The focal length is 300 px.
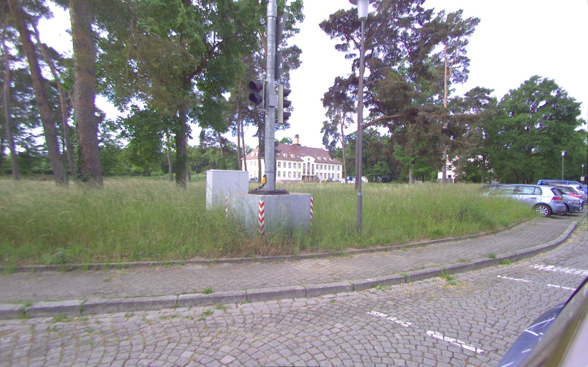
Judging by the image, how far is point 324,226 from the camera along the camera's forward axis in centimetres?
673

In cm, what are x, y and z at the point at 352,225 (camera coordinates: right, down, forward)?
(139, 98, 676)

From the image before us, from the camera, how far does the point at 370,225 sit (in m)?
7.05

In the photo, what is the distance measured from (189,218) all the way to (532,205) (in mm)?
15220

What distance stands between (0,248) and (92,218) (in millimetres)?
1331

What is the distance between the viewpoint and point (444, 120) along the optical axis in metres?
16.1

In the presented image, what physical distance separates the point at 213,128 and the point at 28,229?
53.6 ft

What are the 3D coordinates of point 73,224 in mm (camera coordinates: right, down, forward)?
(-3973, 783, 5570)

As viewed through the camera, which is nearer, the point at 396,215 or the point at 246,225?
the point at 246,225

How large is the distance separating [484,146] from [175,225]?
72.9 m

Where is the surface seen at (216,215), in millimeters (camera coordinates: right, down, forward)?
(-1398, 645, 5811)

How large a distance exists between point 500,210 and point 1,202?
538 inches

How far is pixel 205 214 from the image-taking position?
6001 mm

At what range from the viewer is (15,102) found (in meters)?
36.9

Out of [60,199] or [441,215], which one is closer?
[60,199]

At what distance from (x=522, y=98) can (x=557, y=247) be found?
82270mm

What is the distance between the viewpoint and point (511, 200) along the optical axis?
12.1 metres

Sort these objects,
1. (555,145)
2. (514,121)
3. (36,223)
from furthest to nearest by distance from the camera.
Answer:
(514,121) > (555,145) > (36,223)

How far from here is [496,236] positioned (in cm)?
809

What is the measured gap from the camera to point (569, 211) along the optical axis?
49.5ft

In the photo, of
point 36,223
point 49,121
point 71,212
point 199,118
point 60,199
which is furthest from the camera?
point 199,118

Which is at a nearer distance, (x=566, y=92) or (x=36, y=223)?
(x=36, y=223)

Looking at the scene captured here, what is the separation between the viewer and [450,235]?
7575mm
